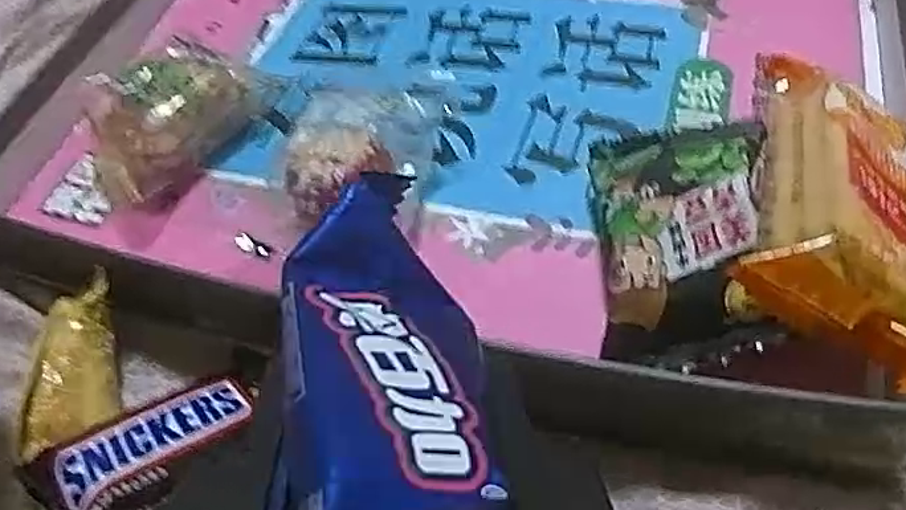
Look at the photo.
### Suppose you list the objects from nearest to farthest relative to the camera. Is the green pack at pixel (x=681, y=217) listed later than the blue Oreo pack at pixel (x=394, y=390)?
yes

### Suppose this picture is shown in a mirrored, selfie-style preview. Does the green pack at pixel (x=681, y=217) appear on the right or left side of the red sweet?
left

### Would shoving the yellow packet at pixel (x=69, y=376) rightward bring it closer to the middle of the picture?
yes

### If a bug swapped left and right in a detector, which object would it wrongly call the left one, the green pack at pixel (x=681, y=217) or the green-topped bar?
the green pack

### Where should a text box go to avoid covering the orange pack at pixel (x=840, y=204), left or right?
left

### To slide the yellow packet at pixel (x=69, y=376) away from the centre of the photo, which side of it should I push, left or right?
right

